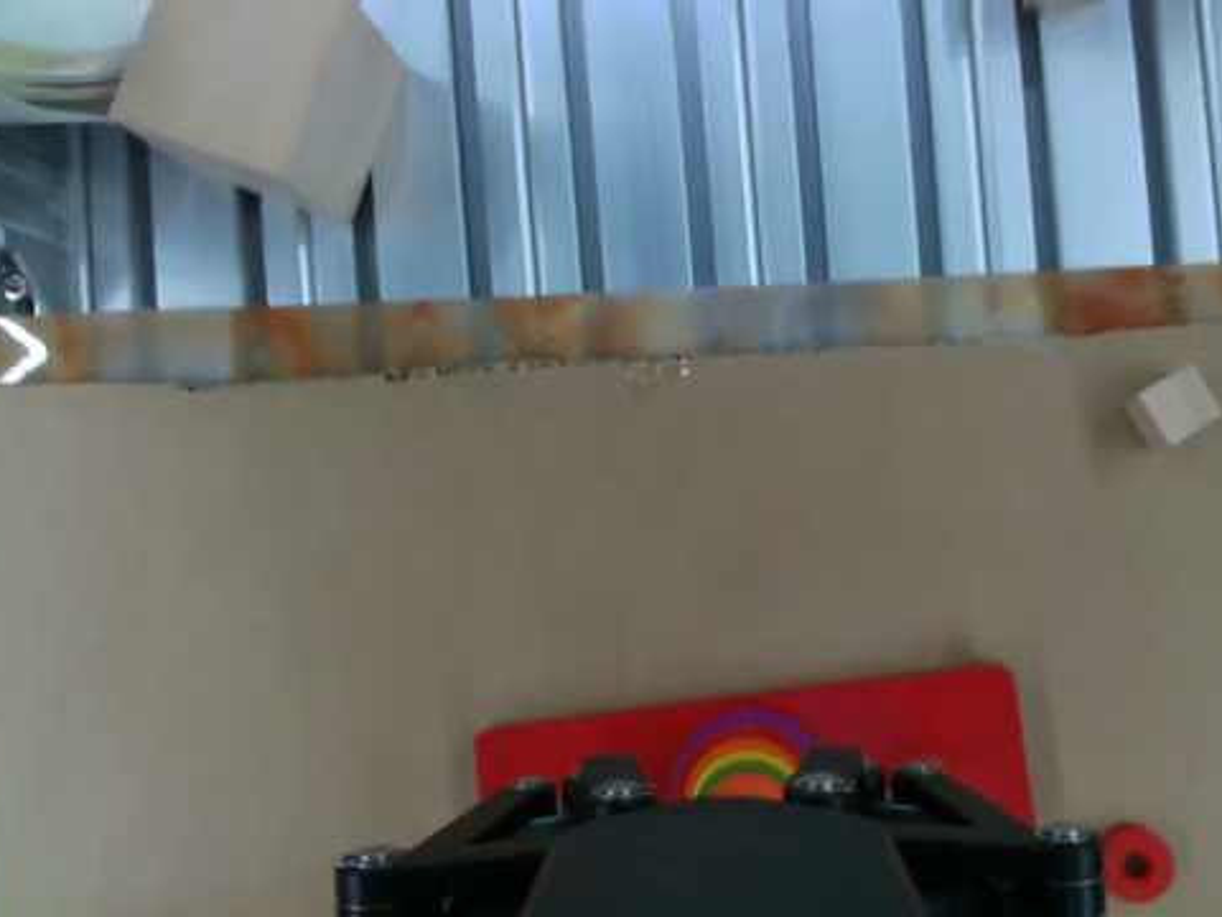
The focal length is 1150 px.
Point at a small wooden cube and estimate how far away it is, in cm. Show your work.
Position in the image: (1172, 408)
Opposite edges: (1140, 429), (1208, 388)
Span in pixels = √((1208 - 1140)² + (429 - 388)²) = 79 px
Real span ≈ 2.4 cm
Depth = focal length · real span / span in pixels = 1150 · 2.4 / 79 = 34.9 cm
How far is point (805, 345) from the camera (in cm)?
40.3
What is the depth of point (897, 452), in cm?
39.6
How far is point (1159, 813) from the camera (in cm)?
38.7
